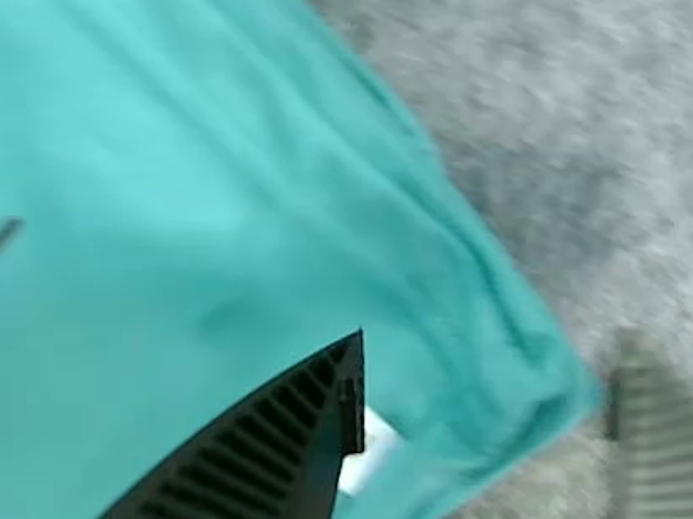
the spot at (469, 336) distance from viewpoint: 165 millimetres.
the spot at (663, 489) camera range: 89 millimetres.
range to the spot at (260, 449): 101 millimetres.
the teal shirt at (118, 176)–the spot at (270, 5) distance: 46 millimetres.
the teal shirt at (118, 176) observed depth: 158 millimetres.
